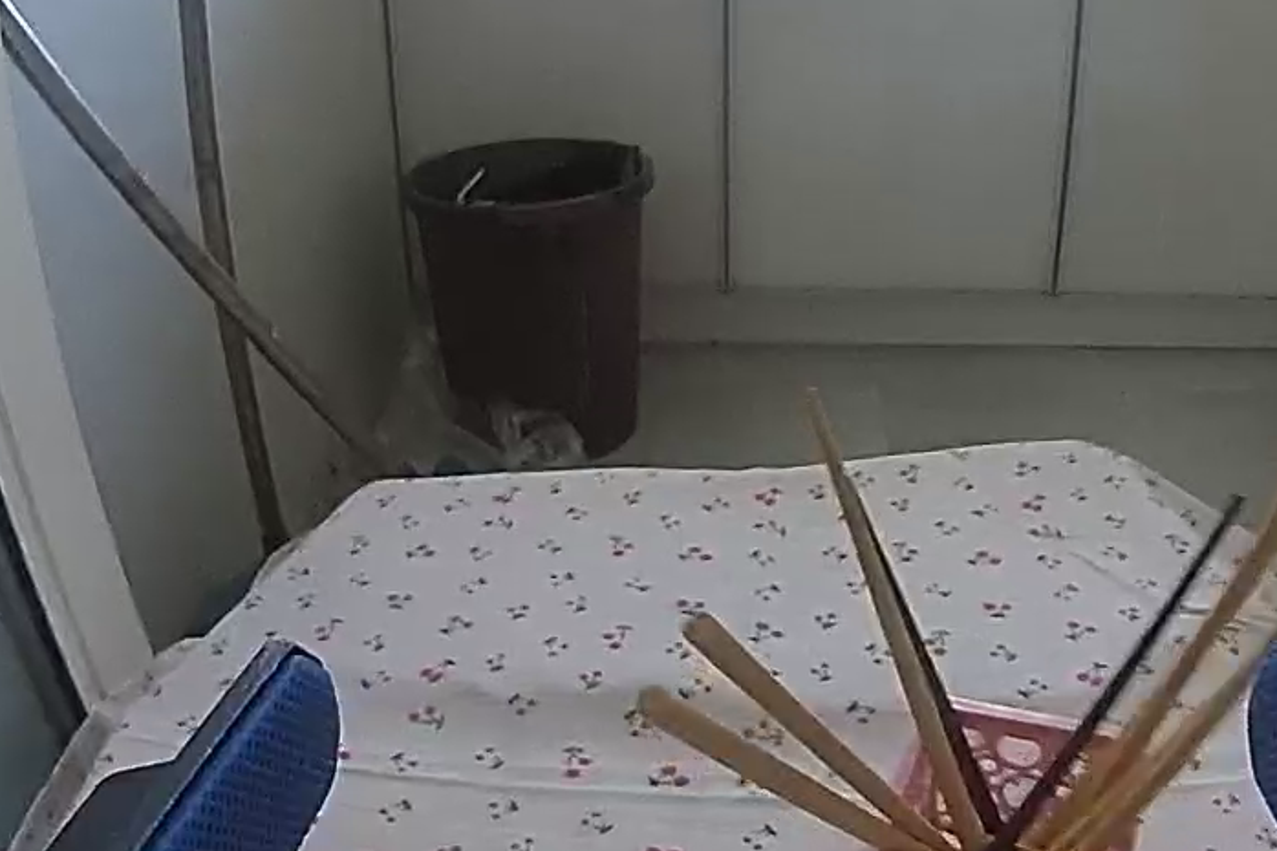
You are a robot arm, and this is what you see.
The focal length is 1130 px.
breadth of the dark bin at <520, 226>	21.4 cm
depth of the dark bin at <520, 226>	103.5 cm
